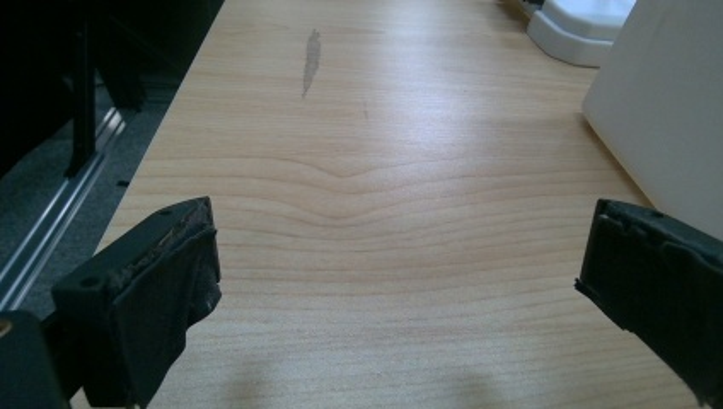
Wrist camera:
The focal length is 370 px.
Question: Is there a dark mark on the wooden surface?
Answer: Yes, there is a narrow dark mark near the top of the wooden surface.

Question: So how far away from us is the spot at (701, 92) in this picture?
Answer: 14.8 centimetres

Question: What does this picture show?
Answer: It shows a light wooden tabletop seen between two black gripper fingers, with white objects at the upper right and a dark area with a metal rail on the left.

